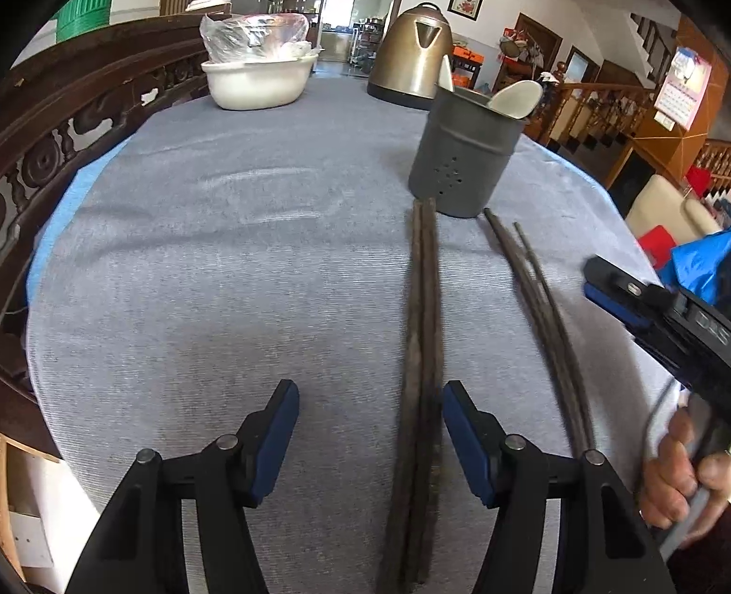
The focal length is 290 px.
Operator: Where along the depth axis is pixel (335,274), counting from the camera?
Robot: 16.9 cm.
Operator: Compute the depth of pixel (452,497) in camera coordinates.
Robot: 10.4 cm.
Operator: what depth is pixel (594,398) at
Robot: 14.7 cm.
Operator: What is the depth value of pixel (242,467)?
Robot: 6.5 cm.
